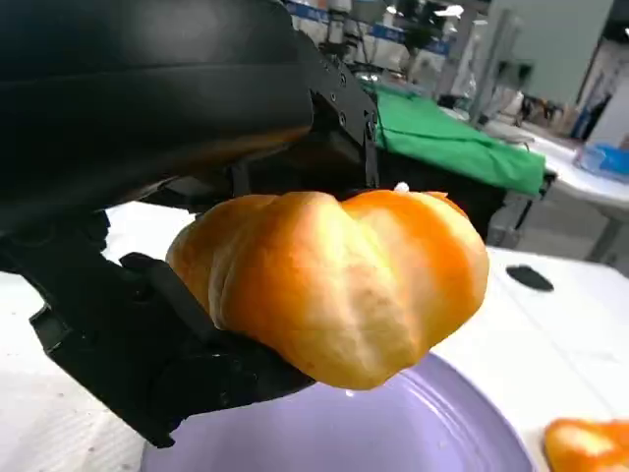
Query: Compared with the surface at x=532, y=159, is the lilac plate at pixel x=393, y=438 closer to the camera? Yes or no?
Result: yes
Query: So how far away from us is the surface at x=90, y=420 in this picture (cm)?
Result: 20.0cm
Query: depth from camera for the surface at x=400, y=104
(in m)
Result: 1.026m
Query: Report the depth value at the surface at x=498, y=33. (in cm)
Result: 111.3cm
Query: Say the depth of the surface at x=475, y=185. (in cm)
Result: 70.7cm
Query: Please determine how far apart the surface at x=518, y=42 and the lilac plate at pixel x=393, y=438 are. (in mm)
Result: 1225mm
